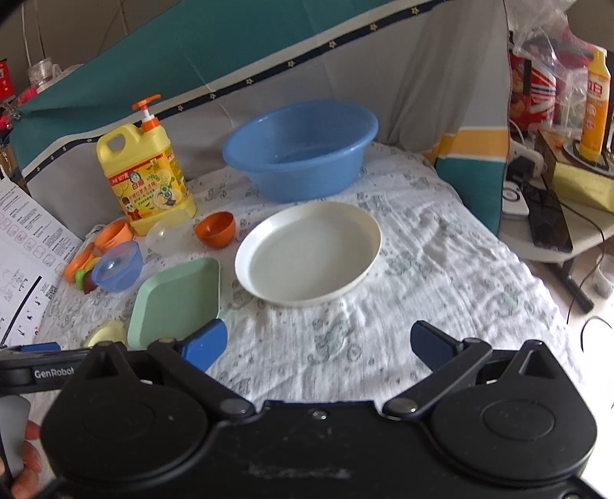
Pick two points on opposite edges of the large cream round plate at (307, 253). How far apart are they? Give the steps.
True span ≈ 19.0 cm
Opposite edges: (235, 275), (382, 233)
Apparent span = sqrt((382 - 235)^2 + (275 - 233)^2) = 153 px
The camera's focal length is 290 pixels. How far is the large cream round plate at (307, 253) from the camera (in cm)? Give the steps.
Distance = focal length * true span / apparent span = 290 * 19.0 / 153 = 36.0 cm
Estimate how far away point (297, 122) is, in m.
0.56
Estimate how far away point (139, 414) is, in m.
0.05
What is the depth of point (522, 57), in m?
0.42
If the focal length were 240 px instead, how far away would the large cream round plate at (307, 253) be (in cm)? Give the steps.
Distance = focal length * true span / apparent span = 240 * 19.0 / 153 = 29.8 cm
